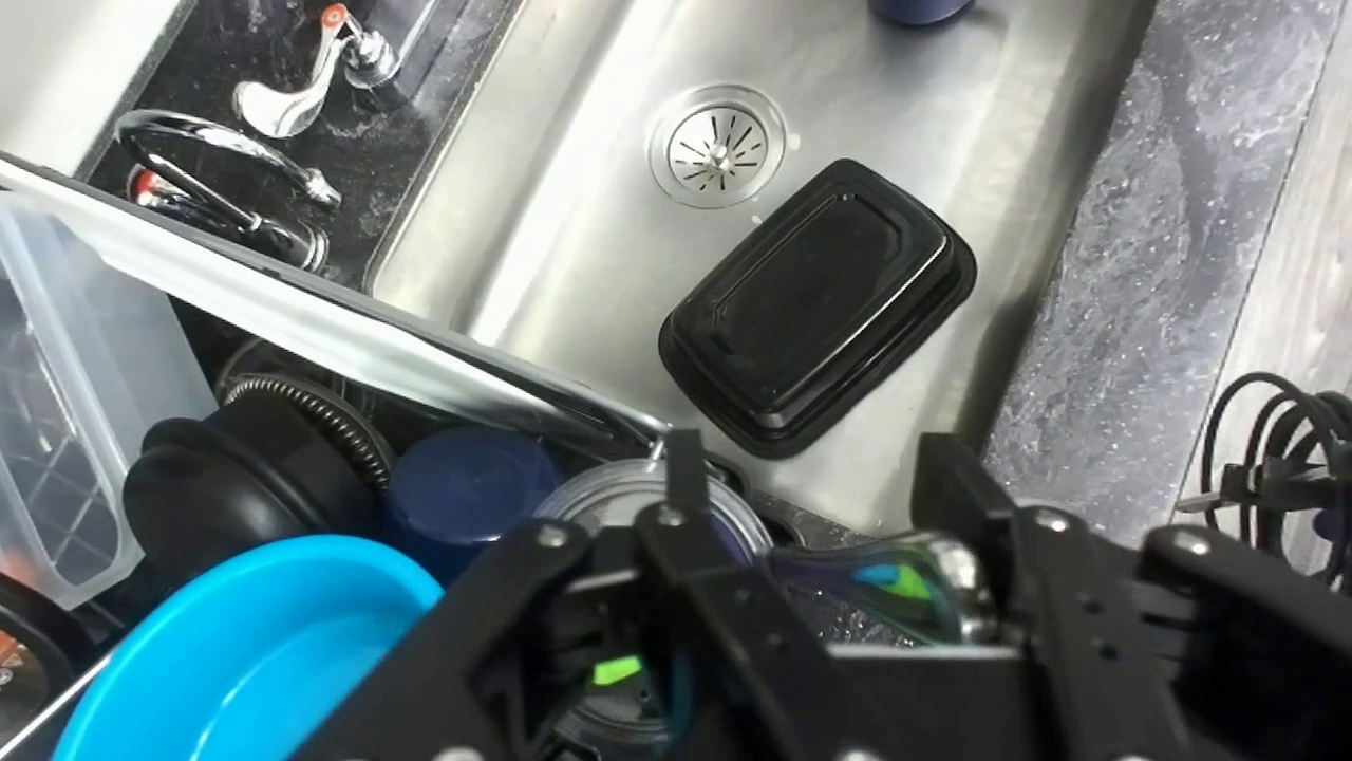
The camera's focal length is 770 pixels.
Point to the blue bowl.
276,646

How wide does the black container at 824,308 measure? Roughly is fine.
15 cm

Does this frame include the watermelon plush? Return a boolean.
False

